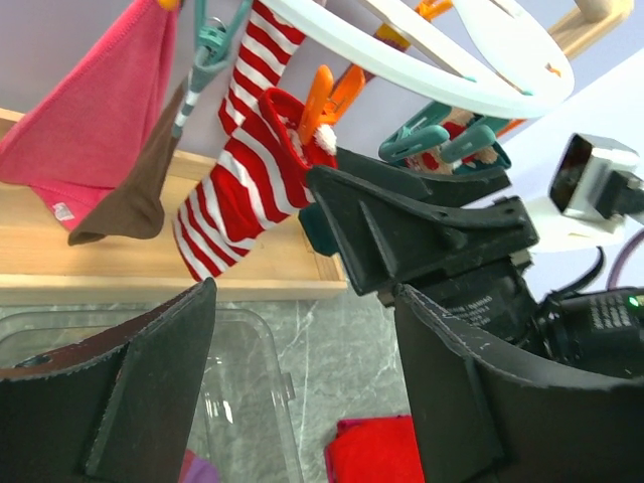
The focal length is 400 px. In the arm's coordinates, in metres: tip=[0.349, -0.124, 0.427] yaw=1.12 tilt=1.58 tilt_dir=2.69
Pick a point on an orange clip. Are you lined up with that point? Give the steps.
Orange clip: at (327, 101)
Where the gripper would land if lowered vertically: (65, 461)
Offset right in the image ≈ 0.005 m
Offset up in the image ≈ 0.130 m
Image right, in the arm's axes = (cos(yaw), sin(yaw)) = (cos(1.12), sin(1.12)) = (0.436, 0.900)
Image up, in the arm's axes = (-sin(yaw), cos(yaw)) = (-0.900, 0.436)
Move = offset right × image right + offset up × image up = 0.005 × (0.436, 0.900) + 0.130 × (-0.900, 0.436) = (-0.115, 0.061) m
New position = tip + move = (0.349, -0.124) + (-0.115, 0.061) = (0.234, -0.063) m
Distance to move = √((-0.115)² + 0.061²) = 0.130 m
Lined up (within 0.02 m)? 0.130 ≥ 0.02, so no
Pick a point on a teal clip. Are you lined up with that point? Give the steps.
Teal clip: at (421, 133)
Where the gripper would land if lowered vertically: (65, 461)
Offset right in the image ≈ 0.067 m
Offset up in the image ≈ 0.135 m
Image right, in the arm's axes = (cos(yaw), sin(yaw)) = (cos(1.12), sin(1.12)) = (0.436, 0.900)
Image up, in the arm's axes = (-sin(yaw), cos(yaw)) = (-0.900, 0.436)
Move = offset right × image right + offset up × image up = 0.067 × (0.436, 0.900) + 0.135 × (-0.900, 0.436) = (-0.092, 0.119) m
New position = tip + move = (0.349, -0.124) + (-0.092, 0.119) = (0.257, -0.005) m
Distance to move = √((-0.092)² + 0.119²) = 0.150 m
Lined up (within 0.02 m)? 0.150 ≥ 0.02, so no
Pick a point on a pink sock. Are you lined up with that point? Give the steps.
Pink sock: at (72, 150)
Where the gripper would land if lowered vertically: (65, 461)
Offset right in the image ≈ -0.130 m
Offset up in the image ≈ 0.286 m
Image right, in the arm's axes = (cos(yaw), sin(yaw)) = (cos(1.12), sin(1.12)) = (0.436, 0.900)
Image up, in the arm's axes = (-sin(yaw), cos(yaw)) = (-0.900, 0.436)
Move = offset right × image right + offset up × image up = -0.130 × (0.436, 0.900) + 0.286 × (-0.900, 0.436) = (-0.314, 0.008) m
New position = tip + move = (0.349, -0.124) + (-0.314, 0.008) = (0.035, -0.116) m
Distance to move = √((-0.314)² + 0.008²) = 0.314 m
Lined up (within 0.02 m)? 0.314 ≥ 0.02, so no
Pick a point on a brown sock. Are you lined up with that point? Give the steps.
Brown sock: at (131, 211)
Where the gripper would land if lowered vertically: (65, 461)
Offset right in the image ≈ -0.053 m, ignoring height (the point only appears right of the landing spot because of the viewpoint)
Offset up in the image ≈ 0.155 m
Image right, in the arm's axes = (cos(yaw), sin(yaw)) = (cos(1.12), sin(1.12)) = (0.436, 0.900)
Image up, in the arm's axes = (-sin(yaw), cos(yaw)) = (-0.900, 0.436)
Move = offset right × image right + offset up × image up = -0.053 × (0.436, 0.900) + 0.155 × (-0.900, 0.436) = (-0.163, 0.020) m
New position = tip + move = (0.349, -0.124) + (-0.163, 0.020) = (0.186, -0.104) m
Distance to move = √((-0.163)² + 0.020²) = 0.164 m
Lined up (within 0.02 m)? 0.164 ≥ 0.02, so no
